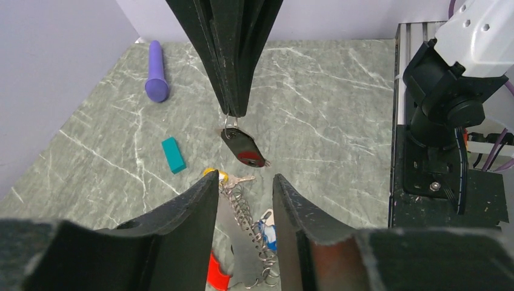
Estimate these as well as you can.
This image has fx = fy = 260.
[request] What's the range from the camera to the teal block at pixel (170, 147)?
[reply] roughly 48.5 centimetres
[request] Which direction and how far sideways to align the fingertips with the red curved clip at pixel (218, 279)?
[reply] left 4.3 centimetres
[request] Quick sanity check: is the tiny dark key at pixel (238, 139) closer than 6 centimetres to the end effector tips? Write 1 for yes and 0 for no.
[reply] 1
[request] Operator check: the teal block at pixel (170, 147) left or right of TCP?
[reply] left
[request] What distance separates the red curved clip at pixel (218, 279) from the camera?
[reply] roughly 33.9 centimetres
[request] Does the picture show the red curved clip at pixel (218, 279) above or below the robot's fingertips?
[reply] below
